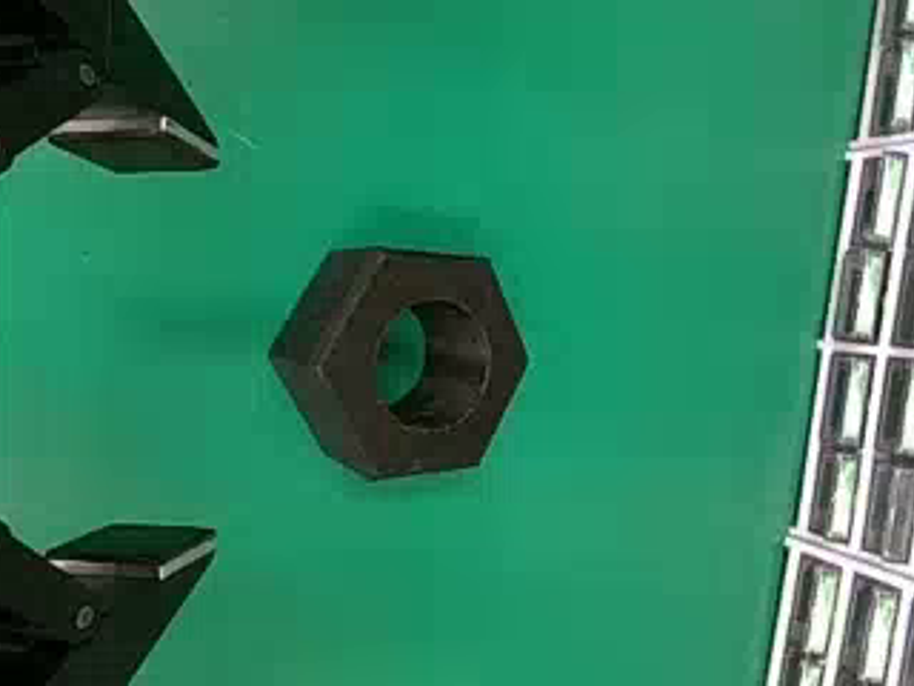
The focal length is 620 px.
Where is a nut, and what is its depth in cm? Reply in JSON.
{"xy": [364, 367], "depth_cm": 22.0}
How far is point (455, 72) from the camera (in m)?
0.288
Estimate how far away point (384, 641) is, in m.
0.293
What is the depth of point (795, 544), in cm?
51.4
